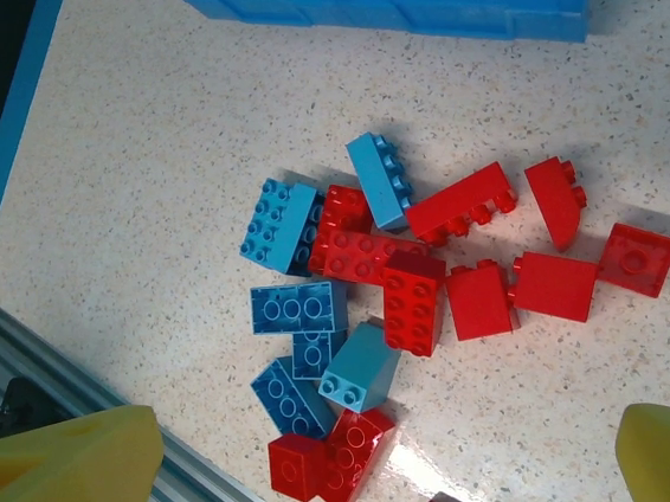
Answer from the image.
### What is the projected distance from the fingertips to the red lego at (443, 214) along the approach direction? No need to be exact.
About 19 cm.

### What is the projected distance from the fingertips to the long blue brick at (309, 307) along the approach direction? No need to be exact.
About 18 cm.

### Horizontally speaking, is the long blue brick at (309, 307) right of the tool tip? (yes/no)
No.

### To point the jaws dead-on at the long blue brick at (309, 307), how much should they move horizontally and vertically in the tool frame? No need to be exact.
Left by 5 cm and down by 9 cm.

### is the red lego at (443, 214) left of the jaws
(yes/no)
No.

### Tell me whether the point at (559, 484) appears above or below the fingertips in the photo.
Below.

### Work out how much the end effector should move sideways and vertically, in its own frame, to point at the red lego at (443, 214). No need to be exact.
Right by 4 cm and down by 3 cm.

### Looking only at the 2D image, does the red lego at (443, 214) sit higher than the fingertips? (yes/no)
Yes.

